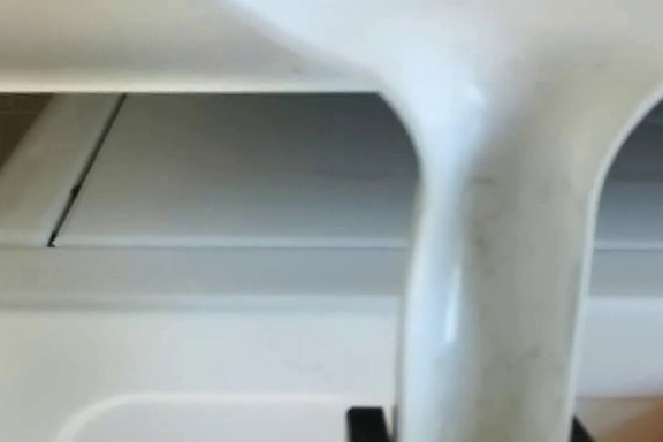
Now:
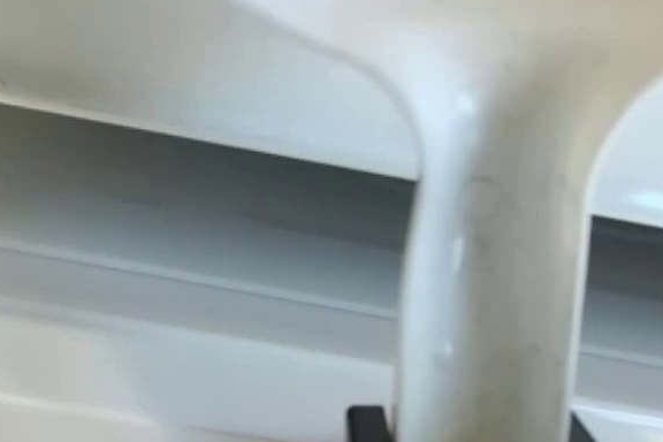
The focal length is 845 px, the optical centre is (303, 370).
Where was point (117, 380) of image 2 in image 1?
hidden
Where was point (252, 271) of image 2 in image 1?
hidden
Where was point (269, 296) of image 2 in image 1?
hidden
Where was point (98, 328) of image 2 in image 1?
[393, 310]
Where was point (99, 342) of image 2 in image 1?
[395, 324]
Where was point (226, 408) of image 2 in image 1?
hidden
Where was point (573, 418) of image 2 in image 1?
on the gripper
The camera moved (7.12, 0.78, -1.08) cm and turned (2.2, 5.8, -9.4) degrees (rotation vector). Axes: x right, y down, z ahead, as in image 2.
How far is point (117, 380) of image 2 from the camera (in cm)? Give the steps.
Match in image 1: hidden, so can't triangulate
Depth by eye ≈ 29.1 cm
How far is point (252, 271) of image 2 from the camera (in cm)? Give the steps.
Match in image 1: hidden, so can't triangulate
Depth by eye ≈ 32.1 cm
